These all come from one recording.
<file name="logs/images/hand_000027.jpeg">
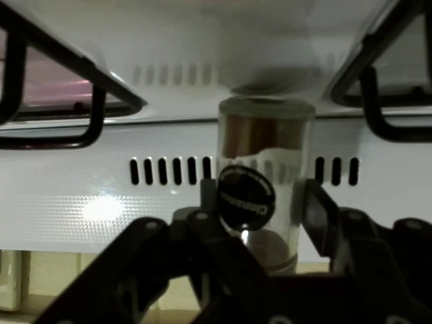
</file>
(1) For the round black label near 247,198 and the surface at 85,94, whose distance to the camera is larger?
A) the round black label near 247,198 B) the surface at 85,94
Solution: B
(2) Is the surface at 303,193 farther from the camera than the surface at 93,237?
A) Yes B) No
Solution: B
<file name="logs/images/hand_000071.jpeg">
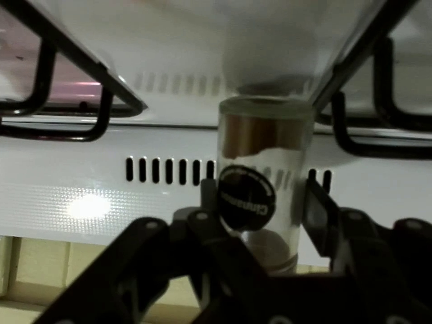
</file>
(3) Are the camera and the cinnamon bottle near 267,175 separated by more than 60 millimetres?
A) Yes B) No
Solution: A
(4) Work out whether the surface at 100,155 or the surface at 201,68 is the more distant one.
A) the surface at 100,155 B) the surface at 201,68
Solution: A
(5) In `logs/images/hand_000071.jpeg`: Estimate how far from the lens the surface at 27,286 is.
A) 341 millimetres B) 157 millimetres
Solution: A
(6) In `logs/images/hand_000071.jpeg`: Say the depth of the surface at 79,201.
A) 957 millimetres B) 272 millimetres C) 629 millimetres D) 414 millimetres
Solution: B
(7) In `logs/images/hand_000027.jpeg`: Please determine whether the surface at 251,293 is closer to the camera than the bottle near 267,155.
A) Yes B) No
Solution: A
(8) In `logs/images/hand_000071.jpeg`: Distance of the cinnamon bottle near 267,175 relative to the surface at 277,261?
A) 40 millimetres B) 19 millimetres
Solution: A
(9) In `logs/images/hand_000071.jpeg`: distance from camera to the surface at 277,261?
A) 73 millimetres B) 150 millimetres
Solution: B
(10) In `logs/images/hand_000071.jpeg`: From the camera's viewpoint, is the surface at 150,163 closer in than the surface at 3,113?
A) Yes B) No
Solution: B
